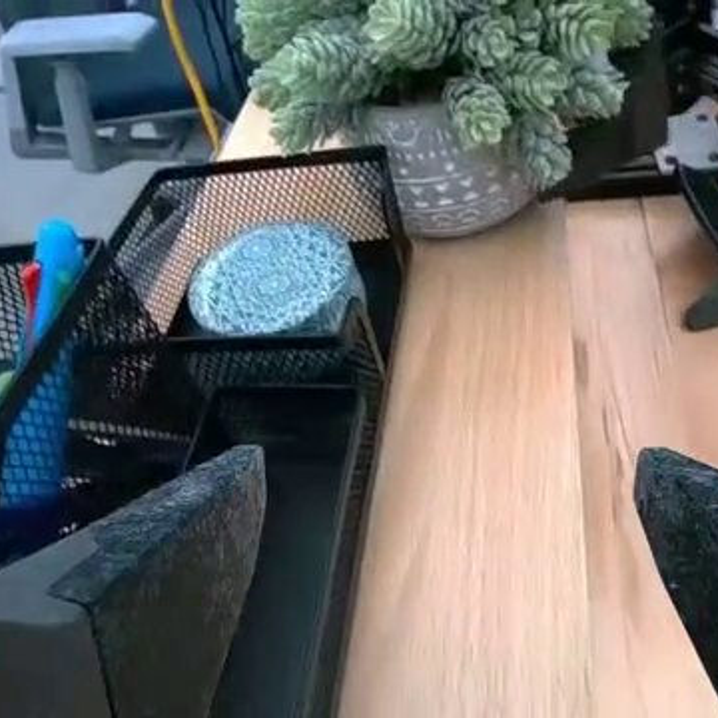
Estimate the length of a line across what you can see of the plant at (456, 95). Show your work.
Real size: about 14.4 cm
Endpoints: (254, 95), (623, 95)
Size in the image = 623 - 254 = 369 px
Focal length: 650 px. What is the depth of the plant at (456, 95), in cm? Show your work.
Depth = focal length * real size / size in the image = 650 * 14.4 / 369 = 25.4 cm
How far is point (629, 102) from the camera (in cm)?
26.4
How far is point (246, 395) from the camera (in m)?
0.21
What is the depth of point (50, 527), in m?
0.15
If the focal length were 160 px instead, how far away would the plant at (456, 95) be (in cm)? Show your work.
Depth = focal length * real size / size in the image = 160 * 14.4 / 369 = 6.2 cm
